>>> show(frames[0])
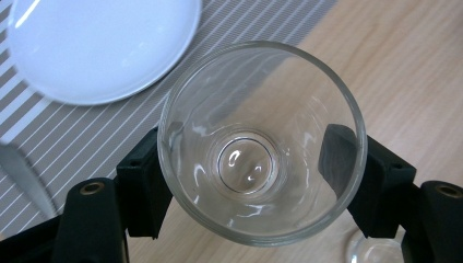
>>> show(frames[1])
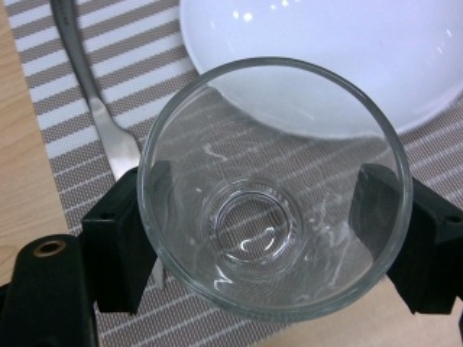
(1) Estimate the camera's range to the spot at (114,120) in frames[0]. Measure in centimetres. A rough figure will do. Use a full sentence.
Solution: The range from the camera to the spot at (114,120) in frames[0] is 23 centimeters.
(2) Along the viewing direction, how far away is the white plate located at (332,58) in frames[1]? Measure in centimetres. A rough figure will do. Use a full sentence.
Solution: Along the camera's viewing axis, the white plate located at (332,58) in frames[1] is 21 centimeters out.
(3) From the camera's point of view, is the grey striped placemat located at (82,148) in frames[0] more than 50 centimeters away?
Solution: no
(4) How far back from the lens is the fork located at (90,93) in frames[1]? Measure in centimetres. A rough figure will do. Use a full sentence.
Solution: Seen from the camera, the fork located at (90,93) in frames[1] lies at a depth of 21 centimeters.
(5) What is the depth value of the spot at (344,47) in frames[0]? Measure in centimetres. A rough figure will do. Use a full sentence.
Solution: The distance between the lens and the spot at (344,47) in frames[0] is 23 centimeters.
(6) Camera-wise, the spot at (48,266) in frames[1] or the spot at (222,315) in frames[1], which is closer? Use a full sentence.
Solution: For the spot at (48,266) in frames[1] versus the spot at (222,315) in frames[1], closer to the camera is the spot at (48,266) in frames[1].
